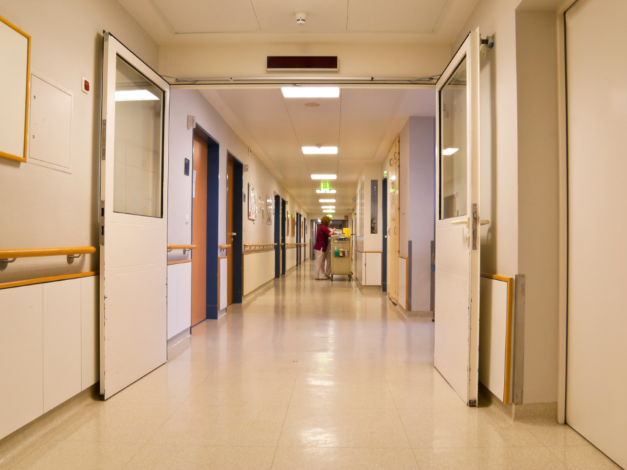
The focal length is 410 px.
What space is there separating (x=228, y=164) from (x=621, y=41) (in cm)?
547

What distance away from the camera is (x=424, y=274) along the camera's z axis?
5654mm

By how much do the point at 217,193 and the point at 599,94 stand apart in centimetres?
446

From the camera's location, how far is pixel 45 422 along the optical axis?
221cm

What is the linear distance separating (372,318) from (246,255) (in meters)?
2.59

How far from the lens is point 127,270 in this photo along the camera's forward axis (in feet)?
9.32

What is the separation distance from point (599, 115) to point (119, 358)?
314 centimetres

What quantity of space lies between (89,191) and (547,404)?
3.06 m

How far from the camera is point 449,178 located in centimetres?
317

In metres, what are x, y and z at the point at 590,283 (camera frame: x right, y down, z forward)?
(1.41, 0.25, 2.08)

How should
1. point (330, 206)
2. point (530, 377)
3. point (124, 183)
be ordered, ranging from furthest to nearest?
point (330, 206), point (124, 183), point (530, 377)

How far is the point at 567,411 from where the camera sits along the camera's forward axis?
89.0 inches

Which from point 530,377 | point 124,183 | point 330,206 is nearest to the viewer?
point 530,377

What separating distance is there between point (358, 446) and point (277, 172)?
915 cm

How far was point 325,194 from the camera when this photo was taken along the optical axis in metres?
15.5

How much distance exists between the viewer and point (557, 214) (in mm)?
2317

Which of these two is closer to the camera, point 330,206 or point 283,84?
point 283,84

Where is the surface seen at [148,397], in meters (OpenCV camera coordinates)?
(-1.07, 1.06, 2.67)

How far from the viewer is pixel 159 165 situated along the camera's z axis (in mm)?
3448

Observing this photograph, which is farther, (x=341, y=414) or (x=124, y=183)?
(x=124, y=183)

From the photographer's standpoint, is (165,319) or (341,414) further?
(165,319)

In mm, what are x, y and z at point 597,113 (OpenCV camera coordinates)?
(1411, -606, 2024)

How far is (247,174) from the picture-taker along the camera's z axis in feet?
24.4
